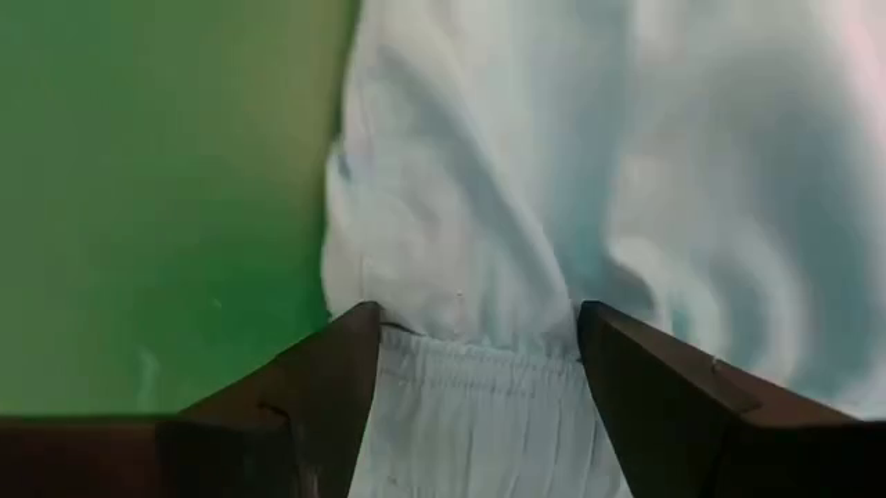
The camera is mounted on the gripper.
Image up/down needed from the gripper axis for the white gathered waistband at 471,414: Down.
